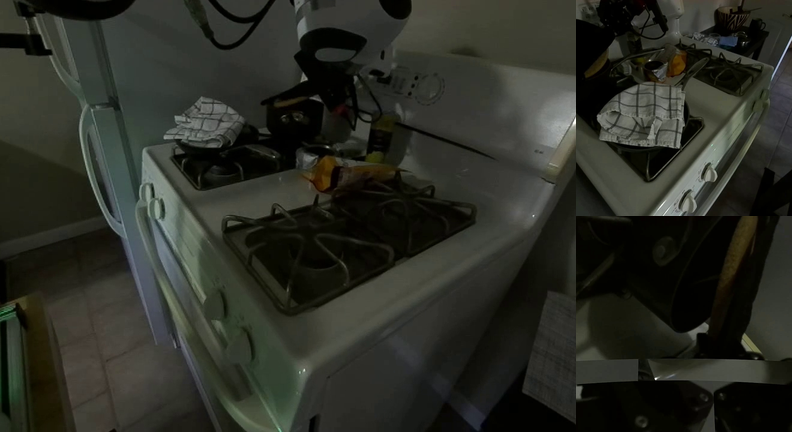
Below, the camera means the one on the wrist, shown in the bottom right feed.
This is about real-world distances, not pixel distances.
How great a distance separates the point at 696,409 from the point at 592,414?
4.0cm

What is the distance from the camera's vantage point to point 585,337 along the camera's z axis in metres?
0.271

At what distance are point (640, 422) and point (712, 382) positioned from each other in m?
0.035

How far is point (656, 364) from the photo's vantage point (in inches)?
4.59

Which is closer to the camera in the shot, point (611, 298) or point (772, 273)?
point (611, 298)

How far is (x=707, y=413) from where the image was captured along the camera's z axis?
0.082 meters

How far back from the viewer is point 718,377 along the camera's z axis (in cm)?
10.6

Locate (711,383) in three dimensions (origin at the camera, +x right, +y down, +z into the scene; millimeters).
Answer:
(12, 26, 97)

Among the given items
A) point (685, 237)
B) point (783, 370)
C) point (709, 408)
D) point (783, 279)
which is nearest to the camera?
point (709, 408)

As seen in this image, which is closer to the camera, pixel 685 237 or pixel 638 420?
pixel 638 420

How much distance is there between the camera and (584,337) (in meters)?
0.270

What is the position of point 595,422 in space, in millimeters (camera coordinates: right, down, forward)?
(-32, 35, 77)

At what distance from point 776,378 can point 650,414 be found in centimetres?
5.8

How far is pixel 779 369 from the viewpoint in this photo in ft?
0.387

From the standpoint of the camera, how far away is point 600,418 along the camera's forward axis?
0.260 feet

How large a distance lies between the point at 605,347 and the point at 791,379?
235 millimetres

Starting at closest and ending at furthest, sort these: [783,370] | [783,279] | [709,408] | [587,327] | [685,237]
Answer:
1. [709,408]
2. [783,370]
3. [685,237]
4. [587,327]
5. [783,279]

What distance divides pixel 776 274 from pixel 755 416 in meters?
0.323

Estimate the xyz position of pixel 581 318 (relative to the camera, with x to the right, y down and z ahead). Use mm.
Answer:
(-128, -7, 270)

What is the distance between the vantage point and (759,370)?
113mm

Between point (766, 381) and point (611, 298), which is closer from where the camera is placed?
point (766, 381)

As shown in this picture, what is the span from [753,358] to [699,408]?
0.178 feet

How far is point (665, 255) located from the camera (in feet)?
0.589
